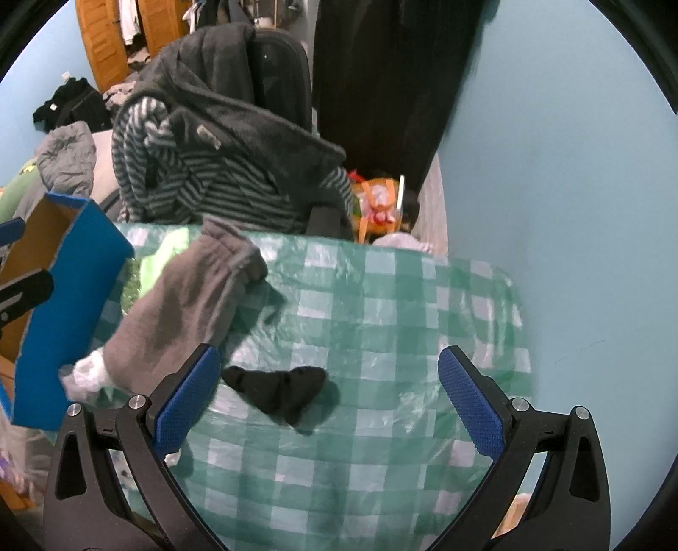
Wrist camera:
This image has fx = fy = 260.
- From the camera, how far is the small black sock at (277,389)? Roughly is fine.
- The small black sock at (277,389) has a depth from the camera of 202 mm.
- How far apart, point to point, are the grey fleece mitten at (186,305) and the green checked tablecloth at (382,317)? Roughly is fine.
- Measured point to point, the grey fleece mitten at (186,305) and the green checked tablecloth at (382,317) are 199 mm apart.
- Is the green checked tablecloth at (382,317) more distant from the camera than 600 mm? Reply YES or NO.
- NO
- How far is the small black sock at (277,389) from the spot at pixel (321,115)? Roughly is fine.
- A string stretched from the small black sock at (277,389) to the spot at pixel (321,115) would measure 922 mm.
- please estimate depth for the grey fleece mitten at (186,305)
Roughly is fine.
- The z-distance from the camera to the grey fleece mitten at (186,305) is 223 mm.
